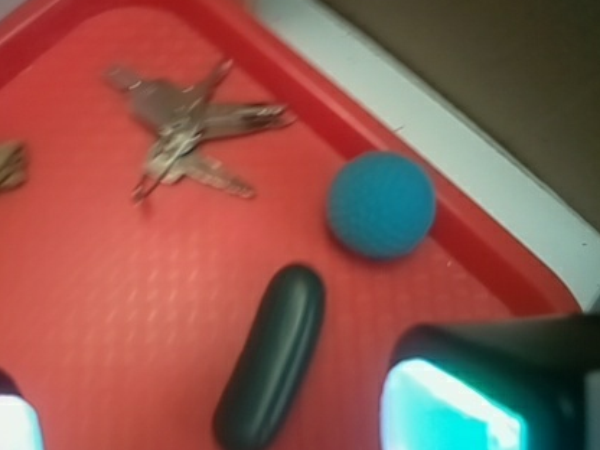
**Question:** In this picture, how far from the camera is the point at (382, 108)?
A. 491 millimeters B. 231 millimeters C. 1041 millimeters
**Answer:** B.

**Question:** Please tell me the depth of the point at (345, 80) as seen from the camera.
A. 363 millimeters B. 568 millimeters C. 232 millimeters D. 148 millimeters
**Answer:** C.

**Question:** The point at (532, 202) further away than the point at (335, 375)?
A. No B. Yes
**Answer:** B.

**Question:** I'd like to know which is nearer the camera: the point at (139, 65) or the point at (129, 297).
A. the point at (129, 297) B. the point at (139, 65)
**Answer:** A.

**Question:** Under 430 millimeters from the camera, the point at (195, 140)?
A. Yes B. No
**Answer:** A.

